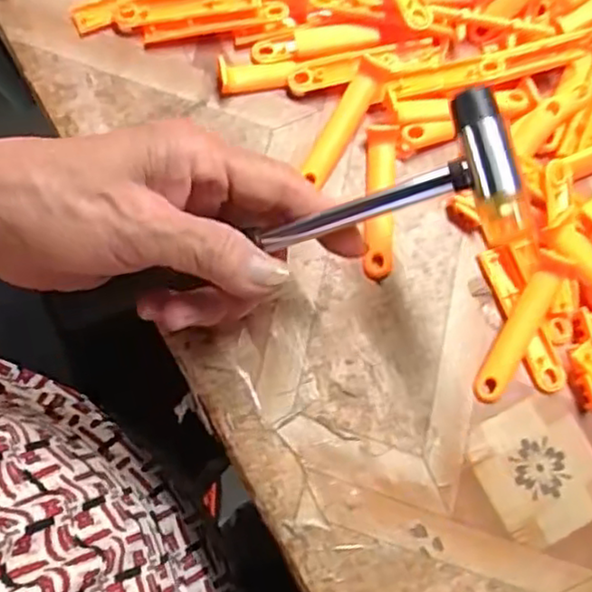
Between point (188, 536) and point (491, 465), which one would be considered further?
point (188, 536)

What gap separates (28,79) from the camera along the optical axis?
35.0cm

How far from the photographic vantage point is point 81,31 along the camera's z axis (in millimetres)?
362

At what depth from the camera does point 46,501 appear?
0.274m

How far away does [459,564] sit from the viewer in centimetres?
29.8

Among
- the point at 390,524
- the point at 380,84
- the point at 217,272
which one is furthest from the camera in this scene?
the point at 380,84

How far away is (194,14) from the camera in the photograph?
0.358 m

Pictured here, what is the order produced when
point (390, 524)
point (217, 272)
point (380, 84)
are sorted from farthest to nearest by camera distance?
point (380, 84)
point (390, 524)
point (217, 272)

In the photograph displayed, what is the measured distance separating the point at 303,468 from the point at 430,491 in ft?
0.197

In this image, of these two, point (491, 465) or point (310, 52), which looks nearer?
point (491, 465)

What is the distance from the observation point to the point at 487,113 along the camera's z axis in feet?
0.835

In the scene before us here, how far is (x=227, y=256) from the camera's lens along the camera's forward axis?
24.9 centimetres

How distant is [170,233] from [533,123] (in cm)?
20.7

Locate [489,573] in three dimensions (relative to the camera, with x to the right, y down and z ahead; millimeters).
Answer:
(89, 127, 297)

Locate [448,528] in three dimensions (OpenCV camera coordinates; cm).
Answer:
(7.1, 10.8, 30.1)

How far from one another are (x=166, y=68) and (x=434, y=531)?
0.270m

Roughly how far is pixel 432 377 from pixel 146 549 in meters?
0.162

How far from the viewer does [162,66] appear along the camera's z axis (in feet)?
1.174

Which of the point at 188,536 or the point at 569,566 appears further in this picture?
the point at 188,536

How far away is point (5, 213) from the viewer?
23.9cm

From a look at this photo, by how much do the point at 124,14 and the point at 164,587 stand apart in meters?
0.294

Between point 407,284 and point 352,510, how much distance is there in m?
0.113

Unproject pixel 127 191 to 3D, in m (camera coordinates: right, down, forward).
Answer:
(-0.061, -0.037, 0.243)
